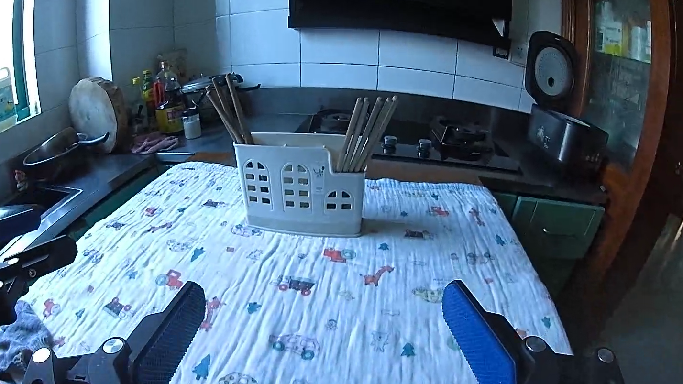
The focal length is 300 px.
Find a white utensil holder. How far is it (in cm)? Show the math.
Position in the image: (291, 192)
Edge pixels: (241, 182), (364, 186)
Apparent span = √((364 − 241)² + (186 − 182)²) = 123 px
Actual span ≈ 18.7 cm
Depth = focal length × actual span / apparent span = 300 × 18.7 / 123 = 45.6 cm
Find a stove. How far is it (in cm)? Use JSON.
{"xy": [440, 142], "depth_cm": 92.4}
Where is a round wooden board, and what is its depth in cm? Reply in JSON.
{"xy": [97, 105], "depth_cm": 76.7}
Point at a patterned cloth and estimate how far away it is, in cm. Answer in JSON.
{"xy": [323, 375], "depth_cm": 25.2}
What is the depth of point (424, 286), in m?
0.35
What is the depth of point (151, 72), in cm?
106.4
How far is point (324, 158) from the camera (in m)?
0.40
